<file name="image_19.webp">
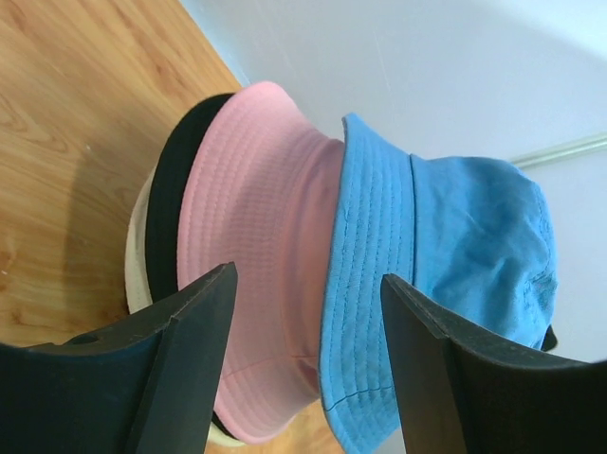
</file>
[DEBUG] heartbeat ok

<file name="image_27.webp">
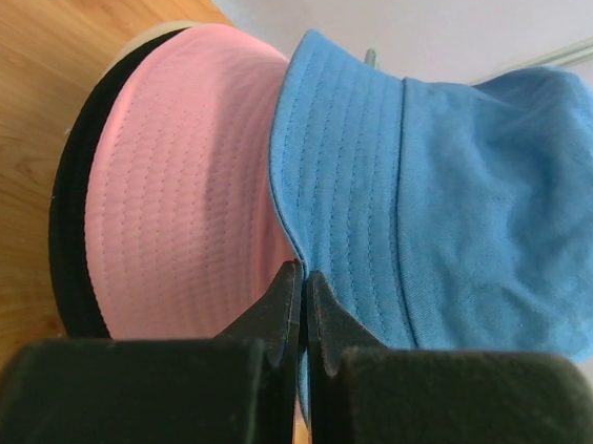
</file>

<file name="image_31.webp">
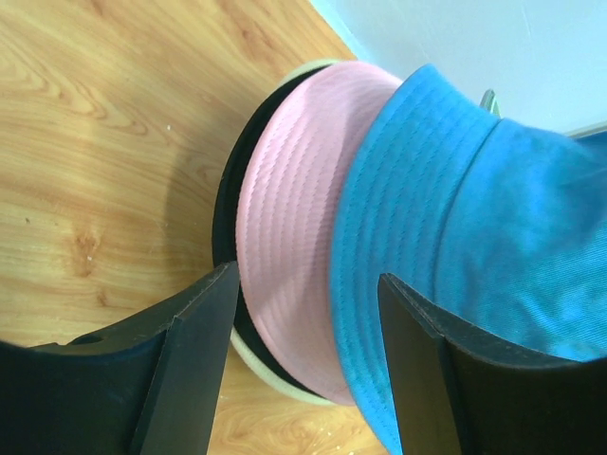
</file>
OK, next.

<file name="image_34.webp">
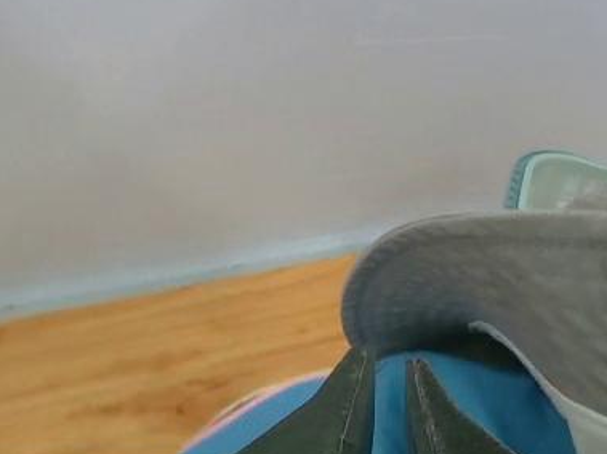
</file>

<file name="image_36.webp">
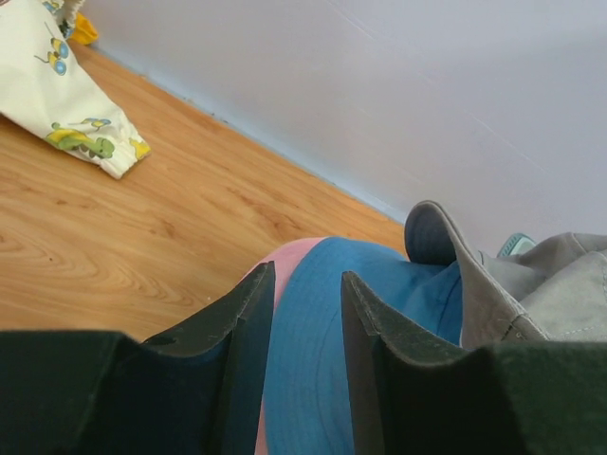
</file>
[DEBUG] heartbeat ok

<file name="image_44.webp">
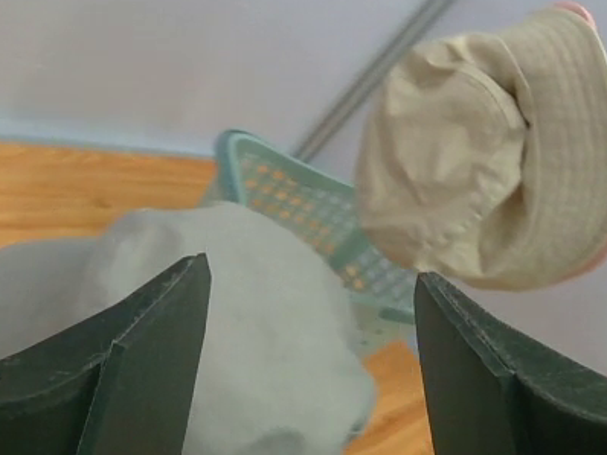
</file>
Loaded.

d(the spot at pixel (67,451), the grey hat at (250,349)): 7.1 inches
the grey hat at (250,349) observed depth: 9.7 inches
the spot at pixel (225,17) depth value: 28.4 inches
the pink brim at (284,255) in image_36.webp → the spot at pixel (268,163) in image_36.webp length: 13.4 inches
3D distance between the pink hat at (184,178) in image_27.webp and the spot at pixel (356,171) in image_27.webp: 2.6 inches
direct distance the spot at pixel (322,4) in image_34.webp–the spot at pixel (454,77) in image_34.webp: 6.7 inches
